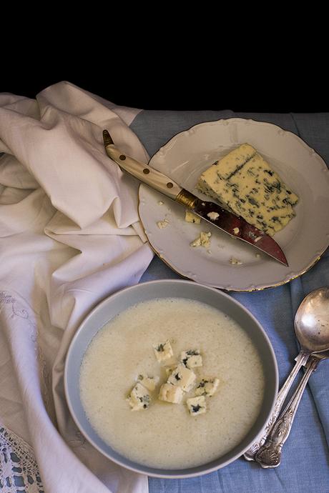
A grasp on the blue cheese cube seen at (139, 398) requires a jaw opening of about 2.0 cm.
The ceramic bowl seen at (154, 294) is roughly 19.8 cm across.
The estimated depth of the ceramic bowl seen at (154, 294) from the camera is 93.3 cm.
